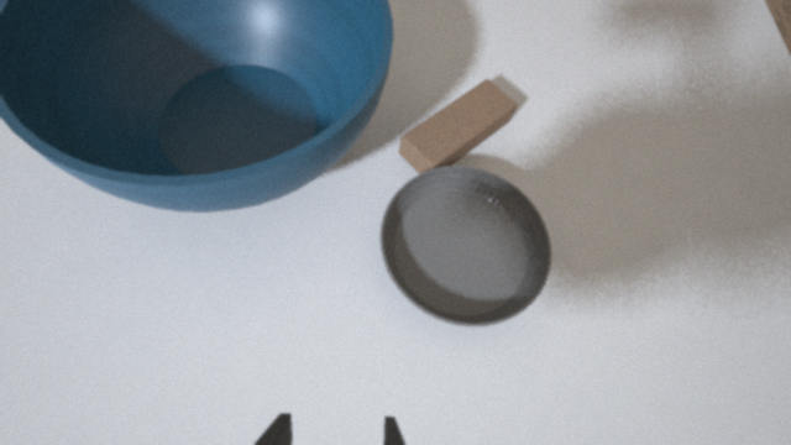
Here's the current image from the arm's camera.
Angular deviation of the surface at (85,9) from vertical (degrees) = 16
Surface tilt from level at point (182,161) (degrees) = 1
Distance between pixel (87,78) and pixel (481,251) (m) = 0.209
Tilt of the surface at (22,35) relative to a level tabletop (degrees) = 83
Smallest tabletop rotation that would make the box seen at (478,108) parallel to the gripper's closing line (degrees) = 43
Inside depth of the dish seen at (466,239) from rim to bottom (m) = 0.013
